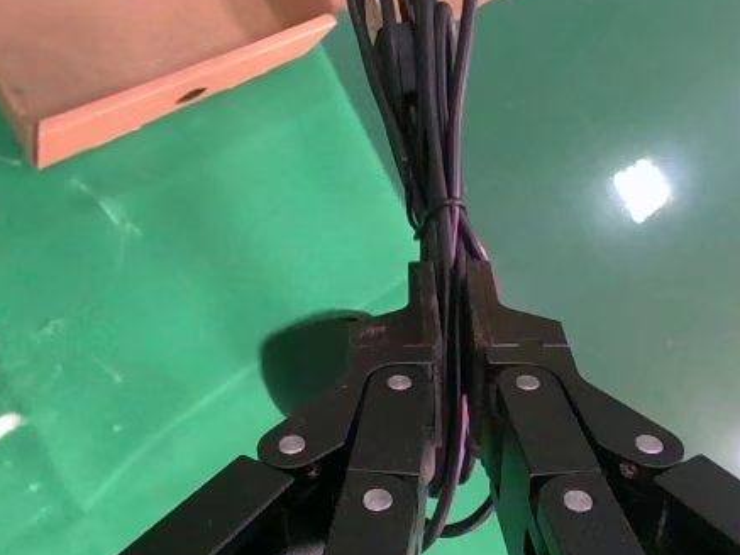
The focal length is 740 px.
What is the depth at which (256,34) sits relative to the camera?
45.9cm

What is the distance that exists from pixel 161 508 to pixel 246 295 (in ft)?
0.408

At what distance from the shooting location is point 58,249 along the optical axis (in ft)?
1.291

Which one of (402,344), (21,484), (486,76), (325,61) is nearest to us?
(402,344)

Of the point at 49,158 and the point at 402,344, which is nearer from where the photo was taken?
the point at 402,344

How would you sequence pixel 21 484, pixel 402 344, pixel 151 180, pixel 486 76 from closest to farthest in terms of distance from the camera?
pixel 402 344, pixel 21 484, pixel 151 180, pixel 486 76

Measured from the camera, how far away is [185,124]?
435 millimetres

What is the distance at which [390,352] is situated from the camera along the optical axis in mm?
126

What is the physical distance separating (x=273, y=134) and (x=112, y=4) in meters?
0.114

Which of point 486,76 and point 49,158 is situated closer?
point 49,158

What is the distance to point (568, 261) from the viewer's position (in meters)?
0.588

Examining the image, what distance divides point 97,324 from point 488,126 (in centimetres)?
32.6

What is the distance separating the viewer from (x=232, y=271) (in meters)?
0.431

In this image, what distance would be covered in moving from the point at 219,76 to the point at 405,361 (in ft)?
1.063

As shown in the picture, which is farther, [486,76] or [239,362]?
[486,76]

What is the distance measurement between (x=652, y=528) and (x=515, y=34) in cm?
57.0

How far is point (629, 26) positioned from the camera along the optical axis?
69.4 cm

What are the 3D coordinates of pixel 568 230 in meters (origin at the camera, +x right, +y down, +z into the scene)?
(0.162, -0.038, 0.595)

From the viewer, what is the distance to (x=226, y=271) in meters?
0.430

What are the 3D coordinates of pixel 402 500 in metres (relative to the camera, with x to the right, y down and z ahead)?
(0.004, 0.027, 0.090)

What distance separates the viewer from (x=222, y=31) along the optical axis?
1.479 feet

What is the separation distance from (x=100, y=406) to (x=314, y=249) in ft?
0.495

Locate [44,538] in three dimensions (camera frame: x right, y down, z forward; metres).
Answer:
(-0.159, 0.128, 0.368)
